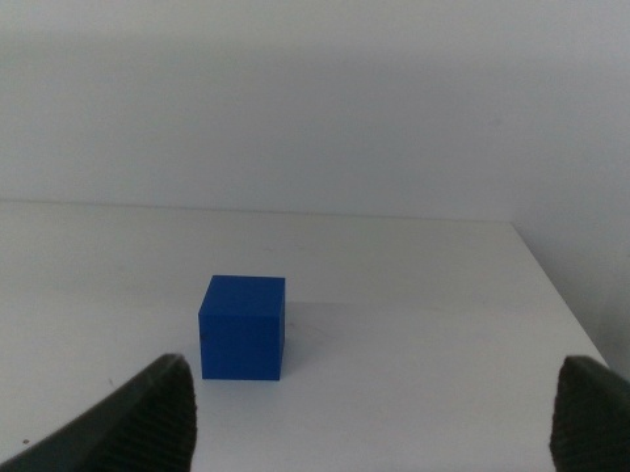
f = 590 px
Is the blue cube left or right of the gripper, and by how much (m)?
left by 0.071
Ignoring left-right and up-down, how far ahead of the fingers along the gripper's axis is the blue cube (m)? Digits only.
0.237
